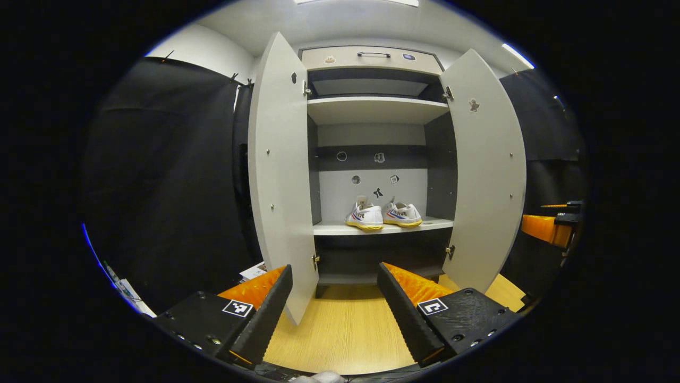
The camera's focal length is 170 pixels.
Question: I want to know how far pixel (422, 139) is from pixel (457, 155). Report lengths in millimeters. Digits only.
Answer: 276

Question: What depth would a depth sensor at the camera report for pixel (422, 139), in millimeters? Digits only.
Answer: 661

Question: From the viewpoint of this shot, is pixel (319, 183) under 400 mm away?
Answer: no

